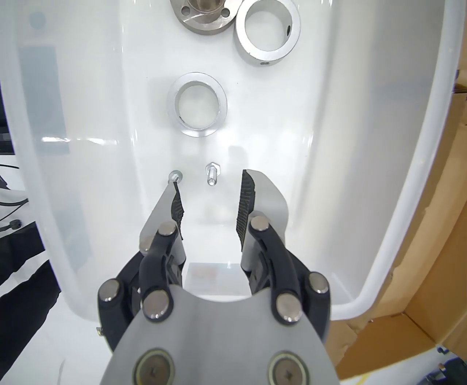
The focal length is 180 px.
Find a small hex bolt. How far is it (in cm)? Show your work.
Location: (212, 174)
Edge pixels: (213, 162), (213, 185)
Apparent size = 185 - 162 = 23 px
Physical size ≈ 2.4 cm
Depth = focal length × physical size / apparent size = 180 × 2.4 / 23 = 18.8 cm
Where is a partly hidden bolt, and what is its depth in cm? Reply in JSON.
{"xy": [174, 176], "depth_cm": 17.6}
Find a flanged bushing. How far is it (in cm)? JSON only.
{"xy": [205, 15], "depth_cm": 12.4}
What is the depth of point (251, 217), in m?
0.095
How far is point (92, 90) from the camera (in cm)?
13.6
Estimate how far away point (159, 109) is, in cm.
15.7
